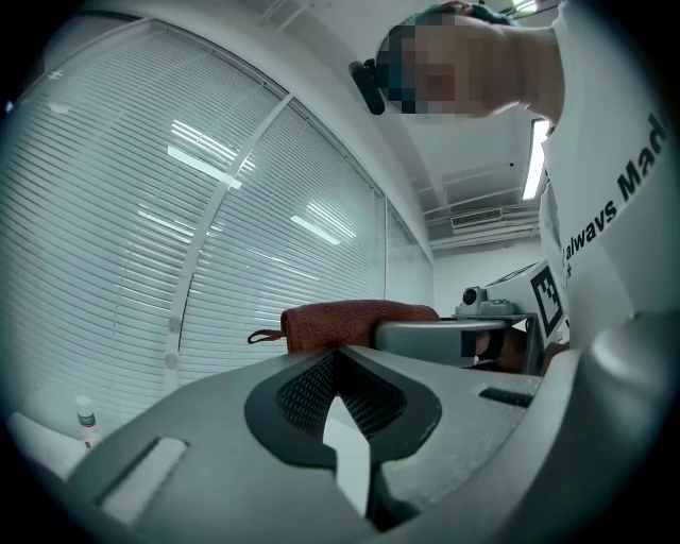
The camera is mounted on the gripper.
[request] The spot at pixel (x=469, y=148) and the spot at pixel (x=469, y=181): which is further from the camera?
[A] the spot at pixel (x=469, y=148)
[B] the spot at pixel (x=469, y=181)
[reply] B
[request] Looking at this photo, is the spot at pixel (x=340, y=281) or the spot at pixel (x=243, y=364) farther from where the picture was taken?
[A] the spot at pixel (x=340, y=281)
[B] the spot at pixel (x=243, y=364)
[reply] A
[request] Which is farther away in this picture, the spot at pixel (x=337, y=141) or the spot at pixel (x=302, y=156)?
[A] the spot at pixel (x=337, y=141)
[B] the spot at pixel (x=302, y=156)
[reply] A
[request] What depth would a depth sensor at the camera report for the spot at pixel (x=463, y=339)?
[A] 0.088 meters
[B] 0.025 meters
[C] 0.058 meters
[D] 0.038 meters
[reply] A
[request] How far would I have to move to get from the spot at pixel (x=340, y=281) to the spot at pixel (x=469, y=148) in a straight line?
[A] 1.271 meters
[B] 2.432 meters
[reply] B
[request] Judging from the image, how far is the spot at pixel (x=469, y=181) from the spot at pixel (x=463, y=339)?
[A] 6.821 meters
[B] 4.516 meters
[C] 2.990 meters
[reply] C
